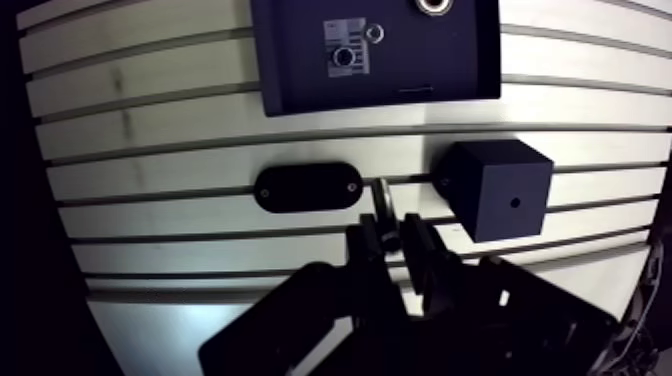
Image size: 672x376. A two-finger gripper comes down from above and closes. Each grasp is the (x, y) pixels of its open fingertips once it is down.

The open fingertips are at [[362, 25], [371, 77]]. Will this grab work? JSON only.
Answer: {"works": false, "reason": "misses"}

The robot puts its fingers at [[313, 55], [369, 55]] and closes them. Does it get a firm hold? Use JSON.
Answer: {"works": true}

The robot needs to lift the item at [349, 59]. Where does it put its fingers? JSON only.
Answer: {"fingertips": [[332, 77], [351, 36]]}

